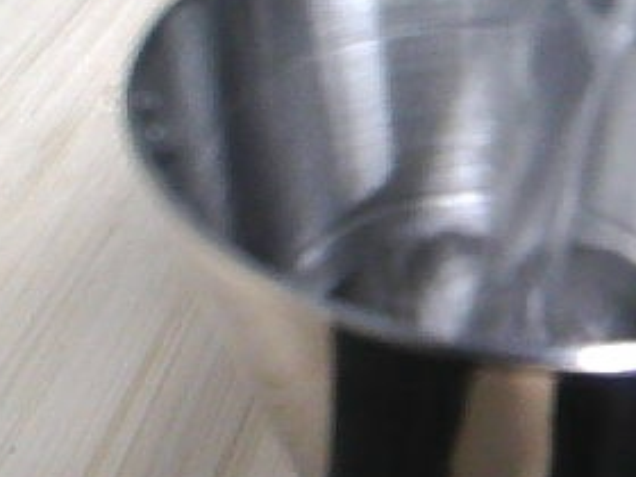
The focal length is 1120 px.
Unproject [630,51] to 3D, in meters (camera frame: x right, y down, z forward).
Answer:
(0.031, -0.019, 0.108)

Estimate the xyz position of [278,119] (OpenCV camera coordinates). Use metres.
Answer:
(-0.004, -0.011, 0.106)

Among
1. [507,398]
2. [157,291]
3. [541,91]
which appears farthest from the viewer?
[157,291]

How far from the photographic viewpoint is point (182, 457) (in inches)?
7.99

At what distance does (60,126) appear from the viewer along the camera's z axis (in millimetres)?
266

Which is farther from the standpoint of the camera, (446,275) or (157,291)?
(157,291)

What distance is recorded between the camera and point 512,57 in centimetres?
11.4

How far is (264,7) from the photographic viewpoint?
3.99 inches

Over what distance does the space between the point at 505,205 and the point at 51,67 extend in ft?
0.617

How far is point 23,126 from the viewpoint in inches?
10.42

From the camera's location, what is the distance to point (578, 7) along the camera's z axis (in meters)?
0.101

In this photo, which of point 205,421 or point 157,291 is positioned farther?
point 157,291

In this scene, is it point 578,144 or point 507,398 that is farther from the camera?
point 578,144

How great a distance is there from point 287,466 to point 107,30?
0.462 feet

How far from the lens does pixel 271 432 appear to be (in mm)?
208

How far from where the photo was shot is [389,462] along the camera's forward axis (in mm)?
68

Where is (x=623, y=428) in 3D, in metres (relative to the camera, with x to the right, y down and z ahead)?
(0.017, 0.011, 0.061)

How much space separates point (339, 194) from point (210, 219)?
0.069 ft

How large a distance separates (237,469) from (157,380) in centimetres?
2.5

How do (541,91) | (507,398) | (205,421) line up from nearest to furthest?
(507,398) → (541,91) → (205,421)

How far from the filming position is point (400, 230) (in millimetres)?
120

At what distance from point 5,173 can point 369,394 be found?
0.665 feet

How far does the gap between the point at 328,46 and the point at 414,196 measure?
2.1 centimetres
